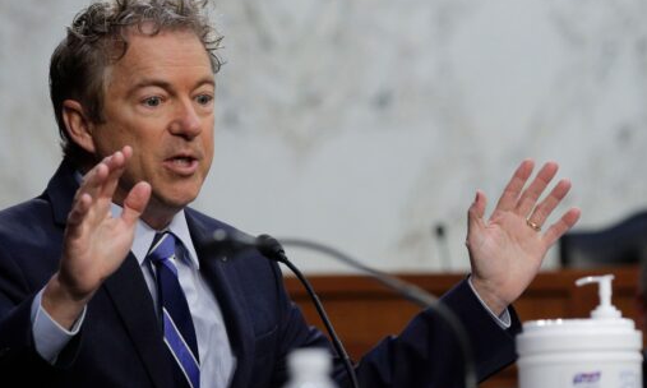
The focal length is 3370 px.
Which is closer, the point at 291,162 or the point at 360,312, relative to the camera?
the point at 360,312

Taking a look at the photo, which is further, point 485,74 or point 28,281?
point 485,74

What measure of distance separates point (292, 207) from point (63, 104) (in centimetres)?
736

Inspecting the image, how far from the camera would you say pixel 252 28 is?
13.2 m

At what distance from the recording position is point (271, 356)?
596 cm

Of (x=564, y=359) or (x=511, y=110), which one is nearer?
(x=564, y=359)

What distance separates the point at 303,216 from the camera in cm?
1325

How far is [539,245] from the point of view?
5390 mm

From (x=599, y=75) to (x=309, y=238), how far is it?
4.38 ft

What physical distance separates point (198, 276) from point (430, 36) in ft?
24.8

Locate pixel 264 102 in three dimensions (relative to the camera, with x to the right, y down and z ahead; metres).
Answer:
(-0.23, -0.36, 13.25)

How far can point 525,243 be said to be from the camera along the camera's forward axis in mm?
5368

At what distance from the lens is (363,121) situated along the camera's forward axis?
13.3m

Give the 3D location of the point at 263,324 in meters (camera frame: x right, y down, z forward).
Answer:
(-0.11, 0.23, 5.96)

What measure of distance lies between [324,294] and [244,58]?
3.65 metres

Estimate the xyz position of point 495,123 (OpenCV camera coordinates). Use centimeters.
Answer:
(68, -28, 1337)

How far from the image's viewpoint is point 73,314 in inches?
186

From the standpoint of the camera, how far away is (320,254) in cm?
1314

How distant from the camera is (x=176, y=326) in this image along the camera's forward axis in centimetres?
555

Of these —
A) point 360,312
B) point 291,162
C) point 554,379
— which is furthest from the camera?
point 291,162

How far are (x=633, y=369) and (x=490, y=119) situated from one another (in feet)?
30.2

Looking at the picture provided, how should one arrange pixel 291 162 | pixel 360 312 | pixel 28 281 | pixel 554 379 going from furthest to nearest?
pixel 291 162 → pixel 360 312 → pixel 28 281 → pixel 554 379

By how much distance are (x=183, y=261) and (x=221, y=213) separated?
740 centimetres
